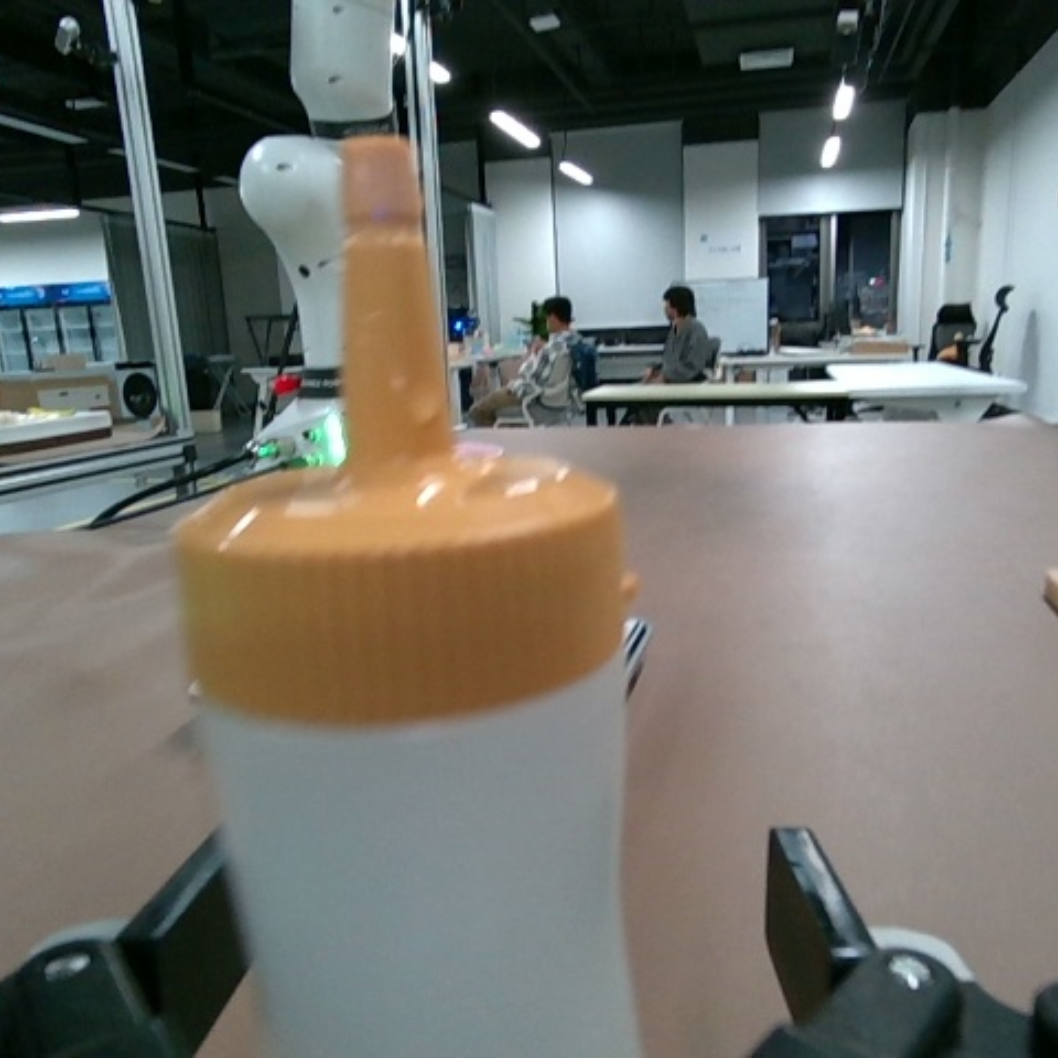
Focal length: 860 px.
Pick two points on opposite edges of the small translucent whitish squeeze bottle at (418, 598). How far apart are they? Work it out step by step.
Real size ≈ 4.4 cm
Endpoints: (185, 603), (628, 594)
Size in the image = √((628 - 185)² + (603 - 594)²) = 443 px
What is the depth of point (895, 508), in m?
0.834
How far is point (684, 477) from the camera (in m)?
1.038
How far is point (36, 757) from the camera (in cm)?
37.8
